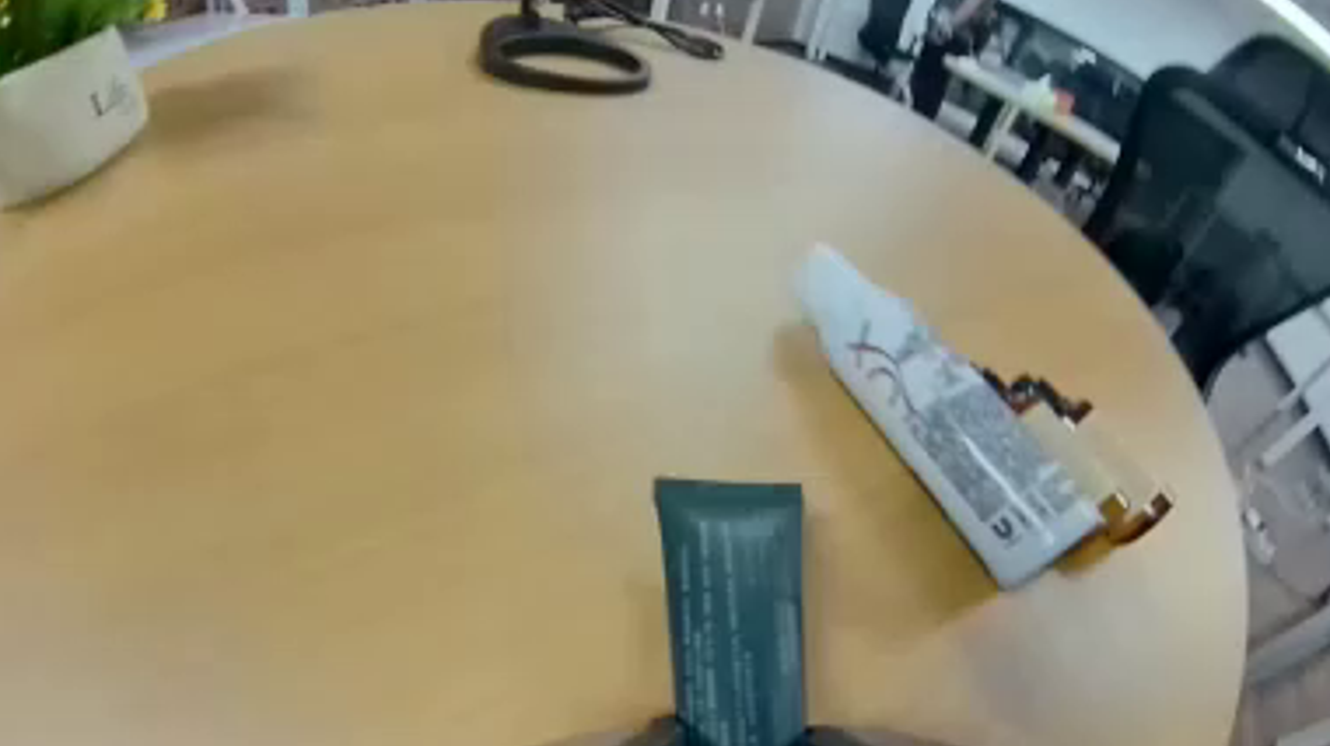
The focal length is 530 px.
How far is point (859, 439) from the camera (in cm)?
20.0
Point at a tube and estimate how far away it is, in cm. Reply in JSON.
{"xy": [1016, 506], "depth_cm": 15.9}
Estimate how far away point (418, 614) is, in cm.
12.0
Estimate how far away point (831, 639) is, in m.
0.146
